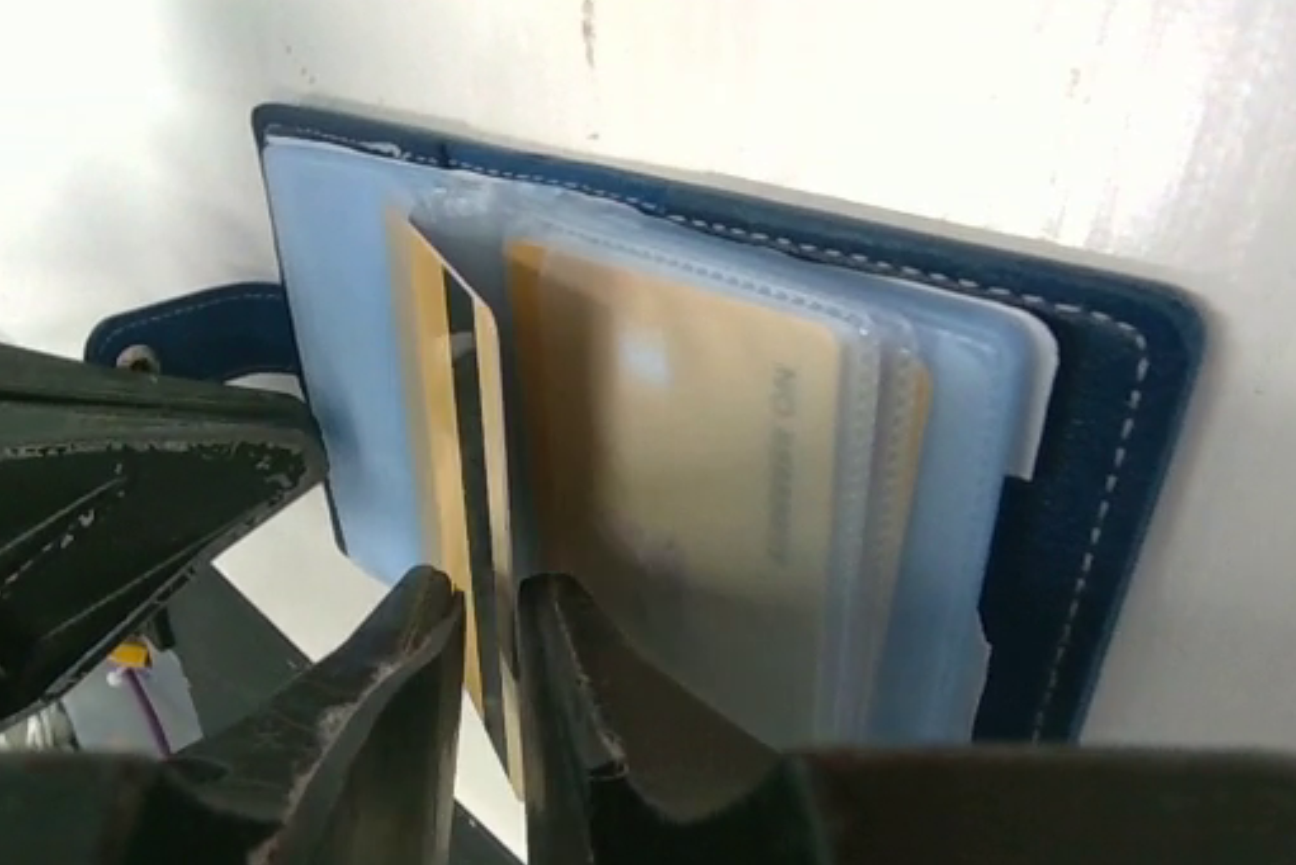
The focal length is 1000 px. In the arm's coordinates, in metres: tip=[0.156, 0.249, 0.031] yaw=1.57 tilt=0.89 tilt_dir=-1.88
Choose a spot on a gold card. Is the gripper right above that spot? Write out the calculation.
Gold card: at (678, 399)
Going straight down, the gripper lands at: (513, 573)
Offset right in the image ≈ 0.020 m
Offset up in the image ≈ 0.038 m
Image right, in the arm's axes = (cos(yaw), sin(yaw)) = (cos(1.57), sin(1.57)) = (0.001, 1.000)
Image up, in the arm's axes = (-sin(yaw), cos(yaw)) = (-1.000, 0.001)
Move = offset right · image right + offset up · image up = 0.020 · (0.001, 1.000) + 0.038 · (-1.000, 0.001) = (-0.038, 0.020) m
New position = tip + move = (0.156, 0.249) + (-0.038, 0.020) = (0.118, 0.269) m
Distance to move = √((-0.038)² + 0.020²) = 0.043 m
Lined up (within 0.02 m)? 0.043 ≥ 0.02, so no
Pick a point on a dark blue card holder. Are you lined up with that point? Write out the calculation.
Dark blue card holder: at (1074, 521)
Going straight down, the gripper lands at: (513, 573)
Offset right in the image ≈ 0.064 m
Offset up in the image ≈ 0.043 m
Image right, in the arm's axes = (cos(yaw), sin(yaw)) = (cos(1.57), sin(1.57)) = (0.001, 1.000)
Image up, in the arm's axes = (-sin(yaw), cos(yaw)) = (-1.000, 0.001)
Move = offset right · image right + offset up · image up = 0.064 · (0.001, 1.000) + 0.043 · (-1.000, 0.001) = (-0.043, 0.064) m
New position = tip + move = (0.156, 0.249) + (-0.043, 0.064) = (0.113, 0.313) m
Distance to move = √((-0.043)² + 0.064²) = 0.077 m
Lined up (within 0.02 m)? 0.077 ≥ 0.02, so no
